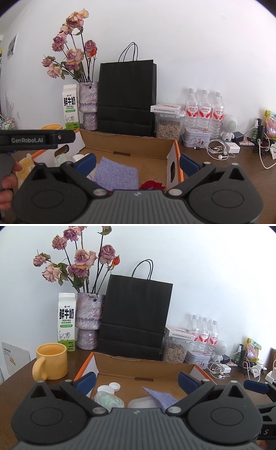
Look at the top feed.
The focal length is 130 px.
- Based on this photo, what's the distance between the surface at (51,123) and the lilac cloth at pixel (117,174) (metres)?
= 0.874
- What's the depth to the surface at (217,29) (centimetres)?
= 41.0
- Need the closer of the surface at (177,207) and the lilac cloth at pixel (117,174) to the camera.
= surface at (177,207)
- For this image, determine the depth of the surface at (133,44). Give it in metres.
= 0.550
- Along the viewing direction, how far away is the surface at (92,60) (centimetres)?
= 60.9
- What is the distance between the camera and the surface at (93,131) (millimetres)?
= 619
